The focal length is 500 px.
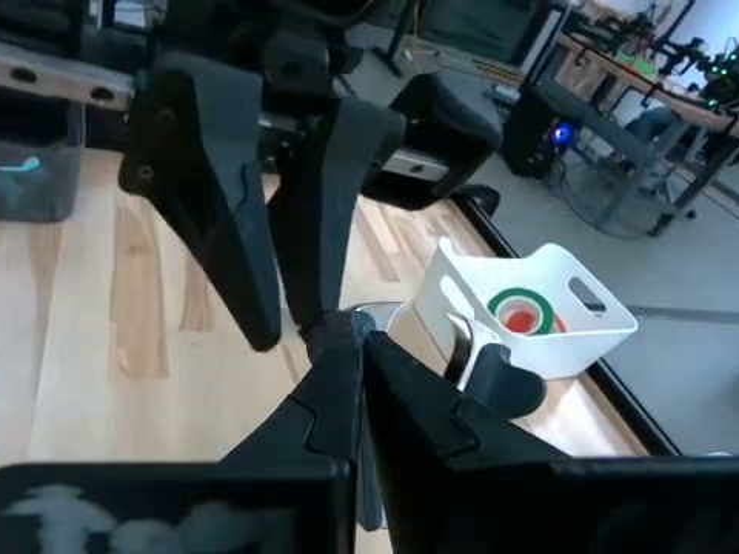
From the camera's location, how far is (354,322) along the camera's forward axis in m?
0.12

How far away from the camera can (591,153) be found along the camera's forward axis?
3702 mm

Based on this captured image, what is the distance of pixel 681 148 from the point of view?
3508 mm

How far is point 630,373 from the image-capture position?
223.6 centimetres

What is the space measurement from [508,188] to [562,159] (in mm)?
661

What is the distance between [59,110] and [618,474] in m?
0.17

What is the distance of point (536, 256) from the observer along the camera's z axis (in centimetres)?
60.7

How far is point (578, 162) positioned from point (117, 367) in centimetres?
396.0

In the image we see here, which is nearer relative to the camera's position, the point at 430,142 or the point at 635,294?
the point at 430,142

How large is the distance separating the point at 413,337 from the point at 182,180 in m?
0.39

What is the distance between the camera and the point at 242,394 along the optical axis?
382mm

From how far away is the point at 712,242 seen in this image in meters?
3.98

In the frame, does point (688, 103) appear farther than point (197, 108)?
Yes

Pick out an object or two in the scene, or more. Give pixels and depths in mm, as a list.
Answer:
- red-and-green roll (522,313): 504 mm

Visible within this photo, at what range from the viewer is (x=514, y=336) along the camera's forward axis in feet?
1.44

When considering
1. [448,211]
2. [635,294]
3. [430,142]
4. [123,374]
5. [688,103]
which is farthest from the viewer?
[688,103]

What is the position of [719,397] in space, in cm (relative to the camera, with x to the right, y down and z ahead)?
(155.1, 53.8, 236.1)

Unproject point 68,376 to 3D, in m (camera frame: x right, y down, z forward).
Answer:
(-0.212, 0.070, 0.335)
